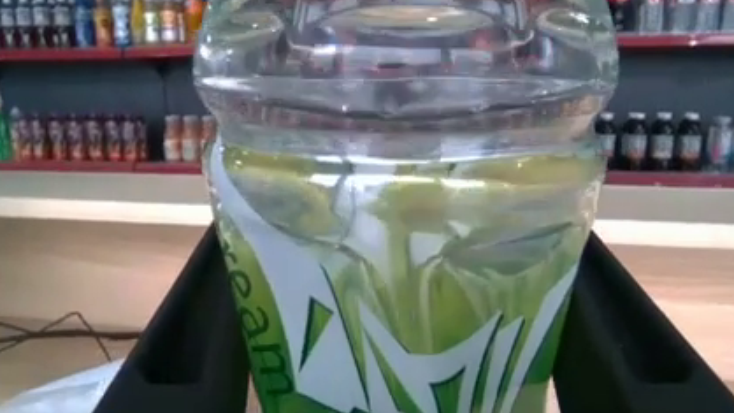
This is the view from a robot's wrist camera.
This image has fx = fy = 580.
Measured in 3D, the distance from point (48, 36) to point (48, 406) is 2.02 m.
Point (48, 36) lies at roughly 2.00 m from the camera.
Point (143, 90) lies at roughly 2.24 m from the camera.
